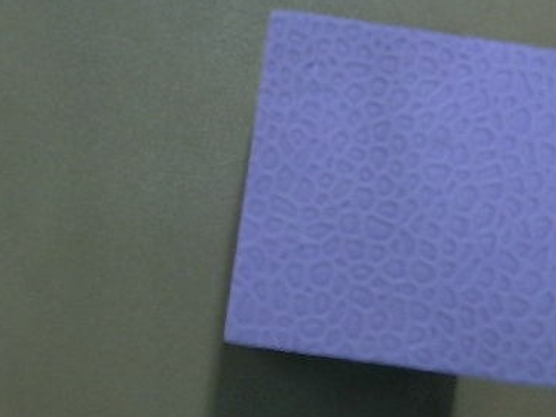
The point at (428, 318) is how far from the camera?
~12.3cm
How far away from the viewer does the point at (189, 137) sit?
~18.7cm
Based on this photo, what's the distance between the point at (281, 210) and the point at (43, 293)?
~8.3cm
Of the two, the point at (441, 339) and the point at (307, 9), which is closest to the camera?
the point at (441, 339)
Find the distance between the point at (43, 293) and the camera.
~17.7cm
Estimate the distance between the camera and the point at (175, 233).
~18.2cm
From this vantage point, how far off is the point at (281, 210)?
~12.5cm
